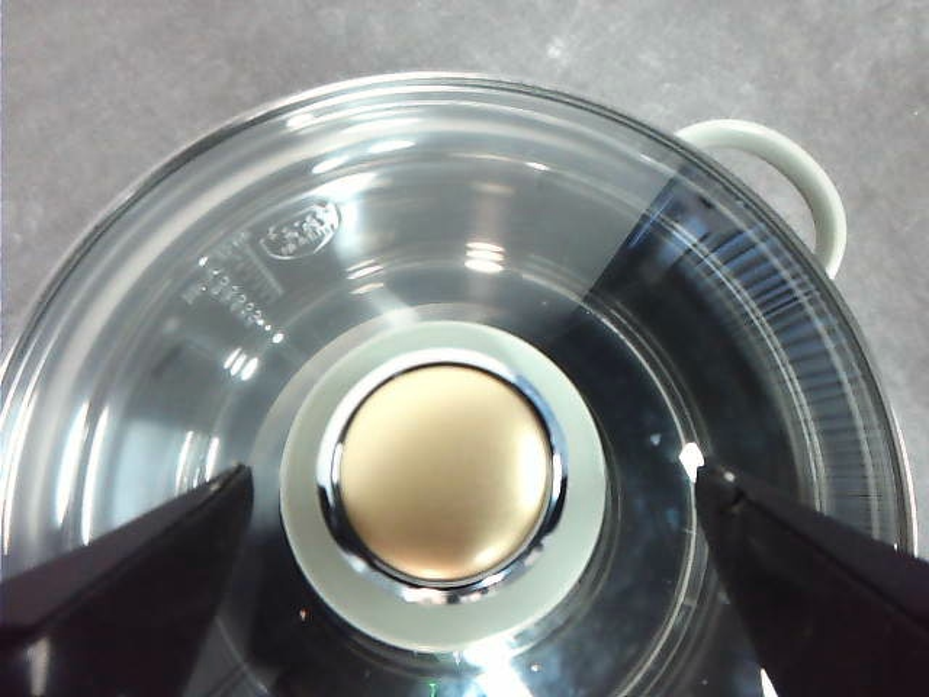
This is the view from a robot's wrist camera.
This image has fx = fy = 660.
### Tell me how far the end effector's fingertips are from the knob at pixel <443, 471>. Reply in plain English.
approx 11 millimetres

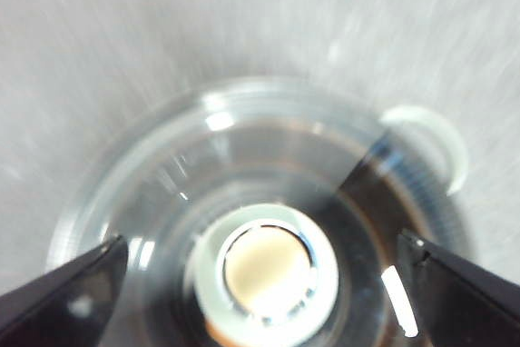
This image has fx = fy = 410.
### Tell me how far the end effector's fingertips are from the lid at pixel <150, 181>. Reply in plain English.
approx 153 millimetres

